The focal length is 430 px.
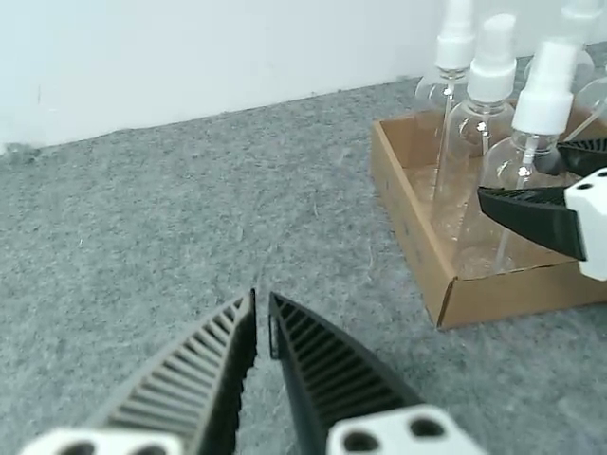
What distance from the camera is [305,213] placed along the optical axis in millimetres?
354

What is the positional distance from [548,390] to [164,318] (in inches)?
9.50

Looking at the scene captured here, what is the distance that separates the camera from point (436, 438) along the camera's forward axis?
7.4 cm

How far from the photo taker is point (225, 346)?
0.10m

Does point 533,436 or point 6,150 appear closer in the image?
point 533,436

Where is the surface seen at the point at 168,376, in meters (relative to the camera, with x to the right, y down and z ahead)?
(-0.029, 0.031, 0.093)

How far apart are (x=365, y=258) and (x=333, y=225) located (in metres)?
0.04

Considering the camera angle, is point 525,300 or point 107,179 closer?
point 525,300

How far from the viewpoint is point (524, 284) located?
0.807 feet

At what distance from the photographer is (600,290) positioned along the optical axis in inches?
10.14

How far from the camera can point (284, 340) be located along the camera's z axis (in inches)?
4.30

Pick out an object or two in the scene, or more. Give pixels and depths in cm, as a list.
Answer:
- bench [191, 209]: 36.5 cm

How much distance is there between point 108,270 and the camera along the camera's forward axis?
0.33 m

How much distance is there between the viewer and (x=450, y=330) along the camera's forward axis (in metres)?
0.27

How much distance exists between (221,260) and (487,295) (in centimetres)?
18.8

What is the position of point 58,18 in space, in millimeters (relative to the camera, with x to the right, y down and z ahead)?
(-224, -196, 393)

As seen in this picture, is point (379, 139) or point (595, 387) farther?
point (379, 139)

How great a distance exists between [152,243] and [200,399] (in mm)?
279
